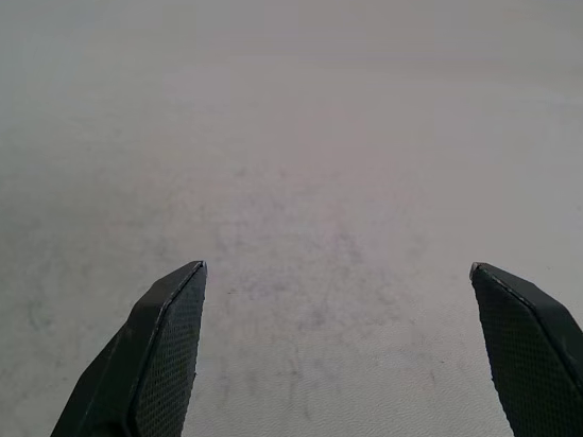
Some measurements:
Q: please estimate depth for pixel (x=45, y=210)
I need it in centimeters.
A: 21.9 cm.
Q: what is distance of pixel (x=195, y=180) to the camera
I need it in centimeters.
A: It's about 24.7 cm away.
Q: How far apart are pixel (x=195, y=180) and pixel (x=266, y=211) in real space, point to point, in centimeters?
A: About 5.0 cm apart.
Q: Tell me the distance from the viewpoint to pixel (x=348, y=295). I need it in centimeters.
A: That's 19.0 cm.
